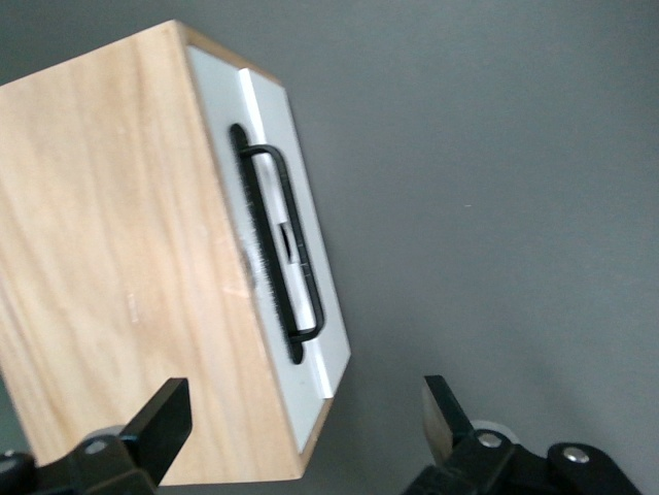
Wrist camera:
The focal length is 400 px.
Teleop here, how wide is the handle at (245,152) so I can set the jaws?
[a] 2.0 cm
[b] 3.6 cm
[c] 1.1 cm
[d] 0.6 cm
b

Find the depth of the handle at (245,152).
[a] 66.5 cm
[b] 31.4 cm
b

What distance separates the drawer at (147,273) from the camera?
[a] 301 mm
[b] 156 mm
a

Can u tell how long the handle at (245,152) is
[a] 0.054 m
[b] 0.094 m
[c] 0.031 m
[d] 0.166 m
d

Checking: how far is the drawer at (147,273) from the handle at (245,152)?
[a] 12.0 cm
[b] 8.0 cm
a

